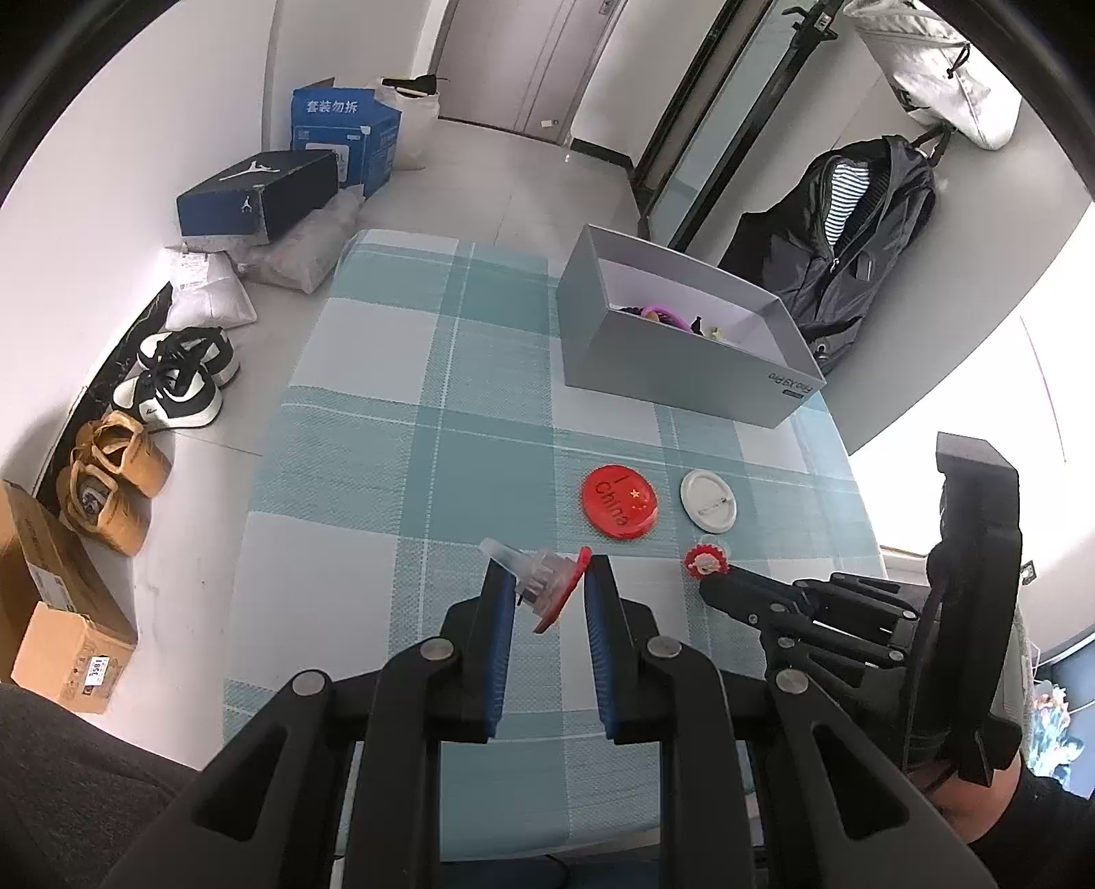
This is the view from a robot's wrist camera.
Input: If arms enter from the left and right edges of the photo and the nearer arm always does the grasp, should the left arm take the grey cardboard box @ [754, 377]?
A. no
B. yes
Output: A. no
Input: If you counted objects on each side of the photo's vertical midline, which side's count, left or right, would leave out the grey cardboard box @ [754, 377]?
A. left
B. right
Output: A. left
